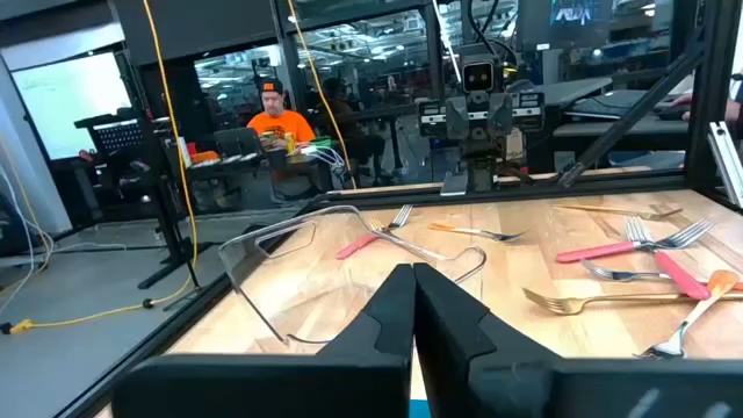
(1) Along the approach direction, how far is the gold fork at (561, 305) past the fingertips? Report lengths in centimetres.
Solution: about 23.6 centimetres
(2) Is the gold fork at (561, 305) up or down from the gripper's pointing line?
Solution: down
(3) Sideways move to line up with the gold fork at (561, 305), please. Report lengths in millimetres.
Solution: 182 millimetres right
